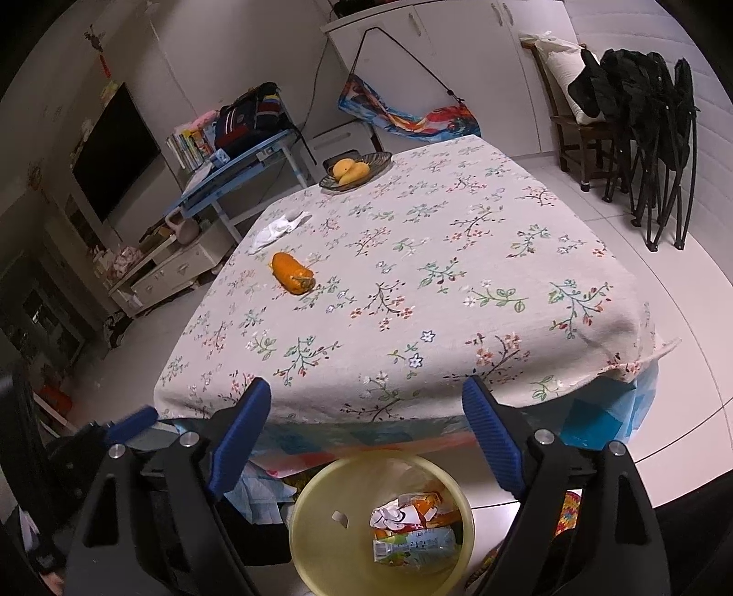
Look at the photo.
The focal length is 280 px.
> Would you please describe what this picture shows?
A gripper is held in front of a table with a floral cloth, on which there are an orange item, a crumpled white tissue and a dish of yellow fruit, with a bin of litter below and furniture around the room.
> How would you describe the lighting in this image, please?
Fairly even indoor light, dimmer at the left
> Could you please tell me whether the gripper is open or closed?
The gripper is open.
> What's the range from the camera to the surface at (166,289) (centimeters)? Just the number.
177.3
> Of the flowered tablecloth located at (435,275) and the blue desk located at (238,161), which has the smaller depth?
flowered tablecloth
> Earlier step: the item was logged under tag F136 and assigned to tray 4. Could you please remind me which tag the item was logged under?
Tag F136
